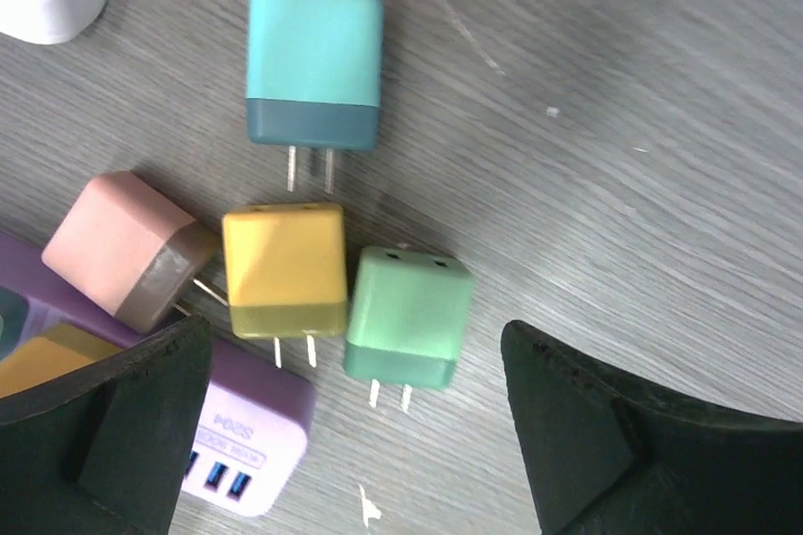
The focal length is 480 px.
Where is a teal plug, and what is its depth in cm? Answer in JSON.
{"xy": [316, 38], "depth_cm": 14.2}
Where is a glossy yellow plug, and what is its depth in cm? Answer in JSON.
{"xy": [66, 348], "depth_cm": 15.0}
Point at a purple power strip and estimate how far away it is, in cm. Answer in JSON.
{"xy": [250, 445], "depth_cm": 17.7}
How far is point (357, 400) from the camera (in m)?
0.207
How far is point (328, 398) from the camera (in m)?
0.207
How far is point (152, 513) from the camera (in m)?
0.107
